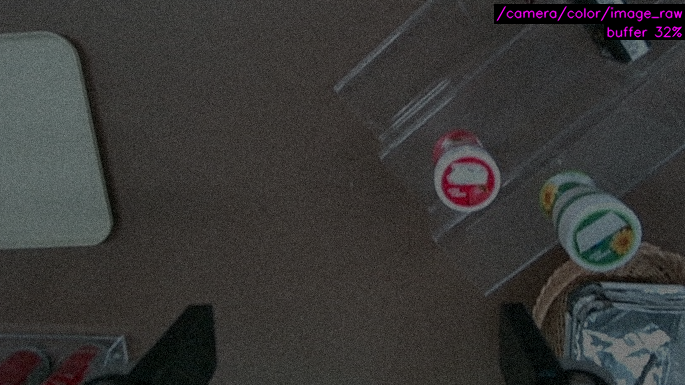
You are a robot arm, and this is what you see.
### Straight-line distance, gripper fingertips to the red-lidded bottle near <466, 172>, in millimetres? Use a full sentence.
The red-lidded bottle near <466, 172> lies roughly 258 mm from the fingertips.

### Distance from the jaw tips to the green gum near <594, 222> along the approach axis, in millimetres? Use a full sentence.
Counting only the direction the gripper points, the green gum near <594, 222> is ahead of the jaw tips by 187 mm.

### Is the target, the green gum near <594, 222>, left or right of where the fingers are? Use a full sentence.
Measured against the claw, the green gum near <594, 222> lies right.

